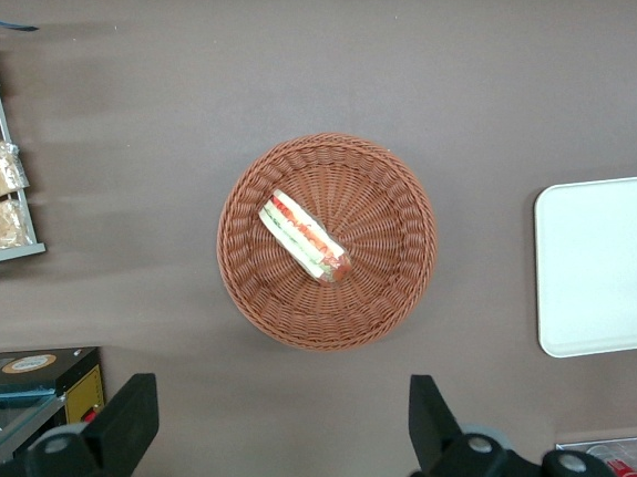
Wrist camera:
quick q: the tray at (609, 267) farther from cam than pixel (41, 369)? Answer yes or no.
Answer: Yes.
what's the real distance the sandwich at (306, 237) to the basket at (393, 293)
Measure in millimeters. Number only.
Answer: 168
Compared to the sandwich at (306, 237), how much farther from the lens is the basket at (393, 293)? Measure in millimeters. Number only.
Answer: 84
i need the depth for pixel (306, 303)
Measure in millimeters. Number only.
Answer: 624
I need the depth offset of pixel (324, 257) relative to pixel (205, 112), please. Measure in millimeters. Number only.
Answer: -100
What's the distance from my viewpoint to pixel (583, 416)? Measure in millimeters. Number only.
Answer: 676
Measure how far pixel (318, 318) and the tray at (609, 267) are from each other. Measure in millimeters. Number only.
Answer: 451
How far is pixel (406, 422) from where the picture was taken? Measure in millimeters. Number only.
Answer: 665
